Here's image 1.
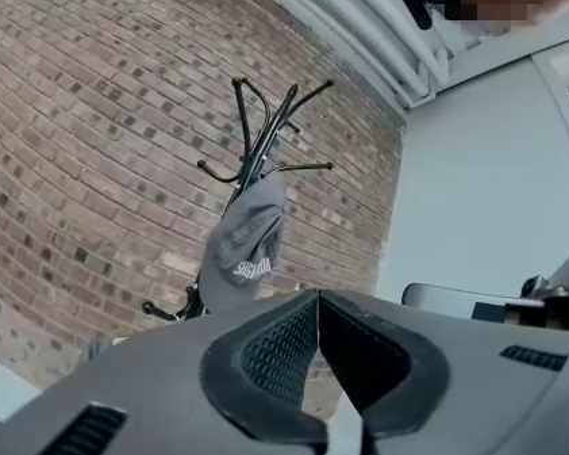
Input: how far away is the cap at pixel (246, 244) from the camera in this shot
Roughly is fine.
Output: Roughly 34 cm.
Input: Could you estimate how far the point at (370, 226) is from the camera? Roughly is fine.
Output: I'd say 111 cm.
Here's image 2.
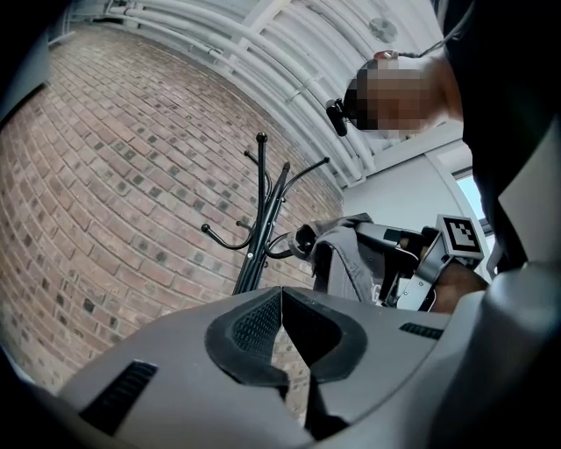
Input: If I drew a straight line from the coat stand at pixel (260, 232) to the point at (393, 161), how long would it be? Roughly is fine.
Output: Close to 175 cm.
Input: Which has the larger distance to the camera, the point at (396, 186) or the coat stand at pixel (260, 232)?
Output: The more distant is the point at (396, 186).
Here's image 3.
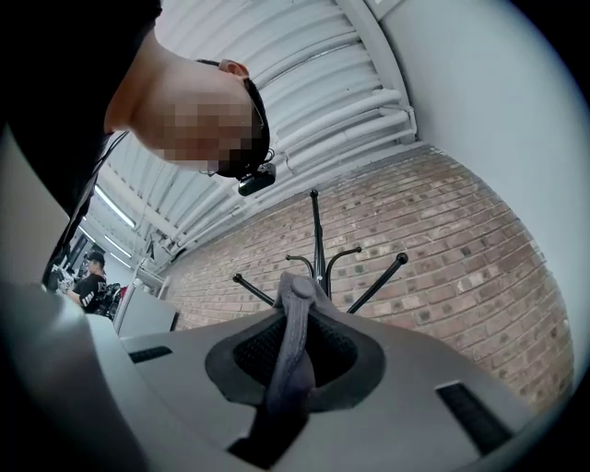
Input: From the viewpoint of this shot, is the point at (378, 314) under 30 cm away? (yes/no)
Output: No
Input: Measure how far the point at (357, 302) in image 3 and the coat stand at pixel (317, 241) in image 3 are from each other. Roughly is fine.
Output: Straight line: 18 cm.
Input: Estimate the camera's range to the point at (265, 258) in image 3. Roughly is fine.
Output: Estimated at 93 cm.
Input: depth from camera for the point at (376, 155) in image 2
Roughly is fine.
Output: Depth: 132 cm.
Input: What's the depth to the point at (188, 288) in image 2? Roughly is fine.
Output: Around 38 cm.
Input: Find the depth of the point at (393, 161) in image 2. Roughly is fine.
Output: The point at (393, 161) in image 2 sits about 116 cm away.
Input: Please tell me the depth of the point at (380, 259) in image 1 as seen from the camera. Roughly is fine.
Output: About 114 cm.
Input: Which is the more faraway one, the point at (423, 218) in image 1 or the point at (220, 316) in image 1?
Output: That's the point at (423, 218) in image 1.
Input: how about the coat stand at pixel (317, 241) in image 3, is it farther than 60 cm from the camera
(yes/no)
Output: No
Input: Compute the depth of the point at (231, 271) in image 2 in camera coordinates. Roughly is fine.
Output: It's 50 cm away.
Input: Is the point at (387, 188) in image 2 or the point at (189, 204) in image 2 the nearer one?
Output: Pretty sure it's the point at (189, 204) in image 2.
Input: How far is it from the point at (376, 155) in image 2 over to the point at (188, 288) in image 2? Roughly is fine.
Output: Roughly 208 cm in a straight line.
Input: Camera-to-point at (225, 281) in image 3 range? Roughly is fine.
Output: 103 cm.
